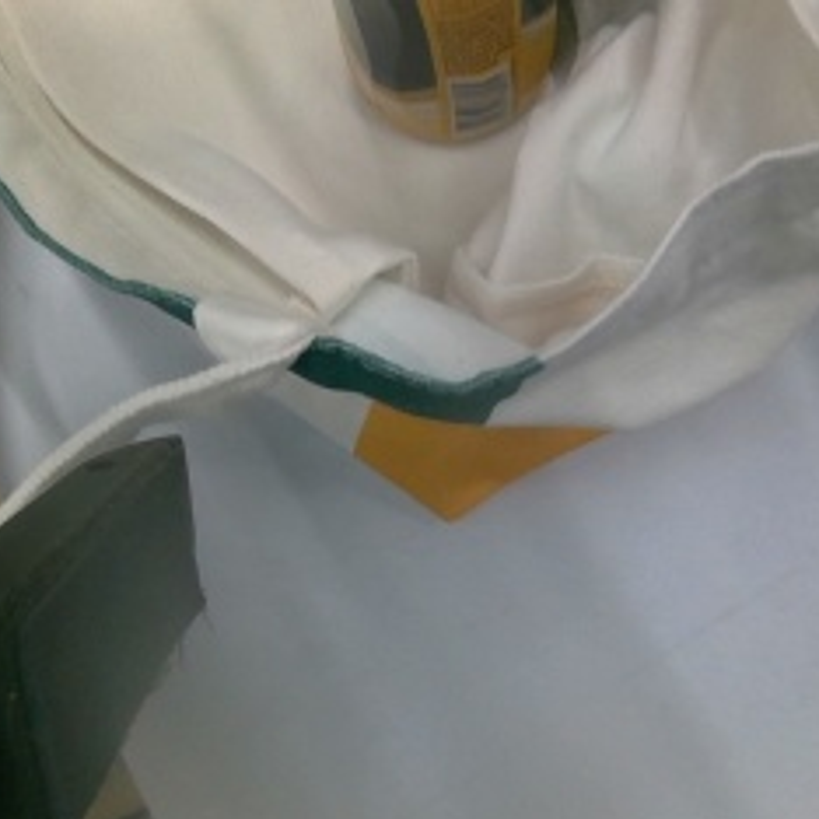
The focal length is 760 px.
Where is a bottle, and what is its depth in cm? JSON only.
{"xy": [449, 57], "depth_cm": 18.1}
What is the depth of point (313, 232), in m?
0.174
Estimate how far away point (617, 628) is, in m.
0.234
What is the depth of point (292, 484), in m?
0.234
